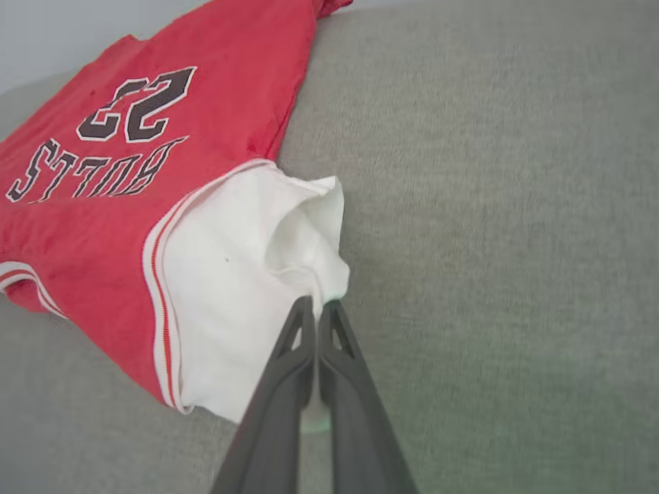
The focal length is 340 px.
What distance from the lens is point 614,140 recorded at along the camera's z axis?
0.178 metres

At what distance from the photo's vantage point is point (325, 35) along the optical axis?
0.919 ft

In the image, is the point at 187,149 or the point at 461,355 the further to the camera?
the point at 187,149

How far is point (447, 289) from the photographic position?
164 millimetres

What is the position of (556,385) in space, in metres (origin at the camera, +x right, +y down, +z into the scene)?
(0.092, 0.057, 0.141)

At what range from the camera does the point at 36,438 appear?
201 millimetres

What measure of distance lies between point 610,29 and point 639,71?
42 millimetres

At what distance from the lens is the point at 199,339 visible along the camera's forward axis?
0.471ft

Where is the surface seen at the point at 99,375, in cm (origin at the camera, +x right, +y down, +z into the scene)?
(-14.1, 7.9, 20.0)

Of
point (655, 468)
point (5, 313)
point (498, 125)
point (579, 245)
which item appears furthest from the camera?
point (5, 313)

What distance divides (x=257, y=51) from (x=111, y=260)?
0.197 metres

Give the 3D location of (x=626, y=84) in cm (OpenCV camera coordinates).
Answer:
(16.6, -9.1, 19.1)

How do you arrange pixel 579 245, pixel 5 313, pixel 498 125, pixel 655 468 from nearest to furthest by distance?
pixel 655 468, pixel 579 245, pixel 498 125, pixel 5 313

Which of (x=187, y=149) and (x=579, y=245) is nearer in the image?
(x=579, y=245)

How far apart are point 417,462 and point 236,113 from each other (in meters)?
0.231

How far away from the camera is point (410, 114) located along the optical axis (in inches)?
8.41

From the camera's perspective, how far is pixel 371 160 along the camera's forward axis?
20.5 centimetres

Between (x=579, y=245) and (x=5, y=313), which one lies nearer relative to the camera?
(x=579, y=245)

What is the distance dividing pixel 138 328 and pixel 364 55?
23.7cm

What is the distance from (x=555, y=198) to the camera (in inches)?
6.73

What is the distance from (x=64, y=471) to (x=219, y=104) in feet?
0.846

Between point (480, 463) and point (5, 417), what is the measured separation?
11.65 inches

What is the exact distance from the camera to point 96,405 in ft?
0.637
